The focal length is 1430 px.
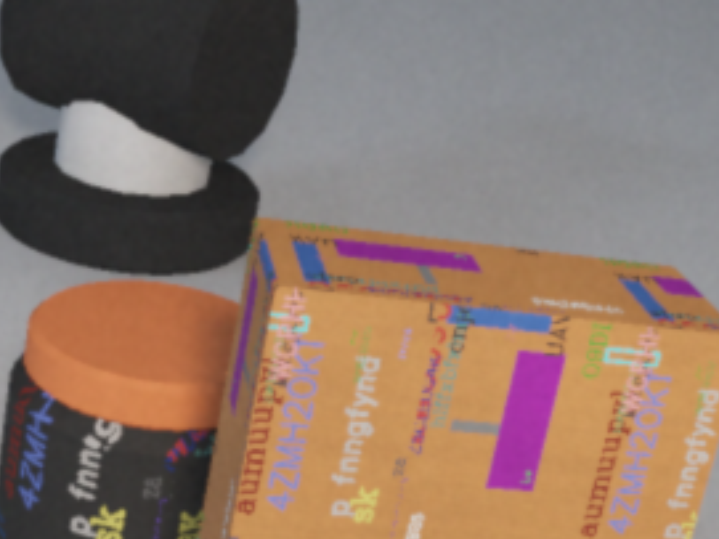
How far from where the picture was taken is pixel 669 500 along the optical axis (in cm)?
29.5

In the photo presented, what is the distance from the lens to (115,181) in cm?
74.6

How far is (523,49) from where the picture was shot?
153.6 cm

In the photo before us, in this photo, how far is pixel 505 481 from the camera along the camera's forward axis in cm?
28.7

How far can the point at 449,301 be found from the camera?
0.27m

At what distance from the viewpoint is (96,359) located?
0.42 m

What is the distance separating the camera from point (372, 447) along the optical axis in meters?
0.28

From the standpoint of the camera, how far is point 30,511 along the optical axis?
42.8 cm

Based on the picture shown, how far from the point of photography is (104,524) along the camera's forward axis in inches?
16.52
